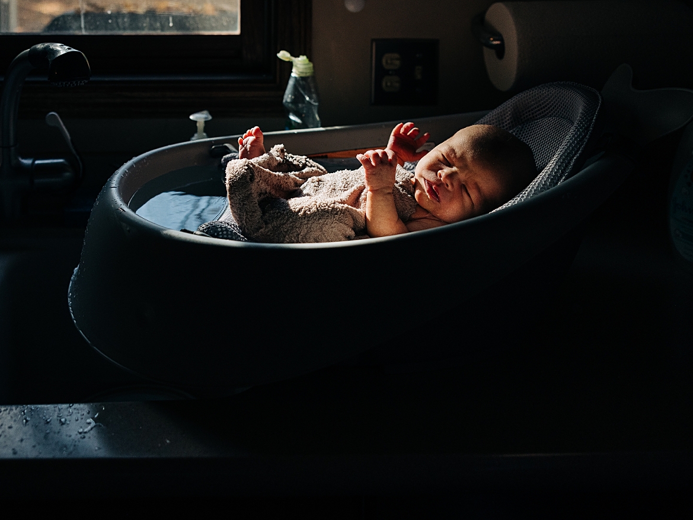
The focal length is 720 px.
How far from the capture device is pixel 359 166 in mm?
1028

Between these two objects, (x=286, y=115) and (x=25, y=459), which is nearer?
(x=25, y=459)

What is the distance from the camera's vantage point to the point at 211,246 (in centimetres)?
59

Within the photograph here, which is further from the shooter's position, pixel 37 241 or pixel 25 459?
pixel 37 241

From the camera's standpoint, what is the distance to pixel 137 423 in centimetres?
61

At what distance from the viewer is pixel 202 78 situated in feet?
4.16

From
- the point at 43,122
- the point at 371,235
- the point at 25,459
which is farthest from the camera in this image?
the point at 43,122

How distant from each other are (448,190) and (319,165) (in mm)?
233

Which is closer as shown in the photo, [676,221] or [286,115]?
[676,221]

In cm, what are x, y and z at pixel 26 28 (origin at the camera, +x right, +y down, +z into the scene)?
(-58, -42, 128)

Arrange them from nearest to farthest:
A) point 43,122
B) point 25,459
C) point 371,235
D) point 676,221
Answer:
1. point 25,459
2. point 371,235
3. point 676,221
4. point 43,122

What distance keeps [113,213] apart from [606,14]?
83cm

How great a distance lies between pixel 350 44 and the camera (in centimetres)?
127

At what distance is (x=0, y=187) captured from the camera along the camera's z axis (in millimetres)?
1094

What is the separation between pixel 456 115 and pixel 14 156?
26.5 inches

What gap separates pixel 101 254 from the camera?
0.69 m

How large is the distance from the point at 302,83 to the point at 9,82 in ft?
1.47

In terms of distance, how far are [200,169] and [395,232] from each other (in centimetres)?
33

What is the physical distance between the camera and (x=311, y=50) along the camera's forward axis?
1262mm

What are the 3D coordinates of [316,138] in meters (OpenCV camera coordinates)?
(-0.04, -0.18, 1.06)

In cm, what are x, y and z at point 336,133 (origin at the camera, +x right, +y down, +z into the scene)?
(-1, -19, 106)

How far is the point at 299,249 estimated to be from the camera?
59 centimetres

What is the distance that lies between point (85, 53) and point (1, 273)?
486 mm
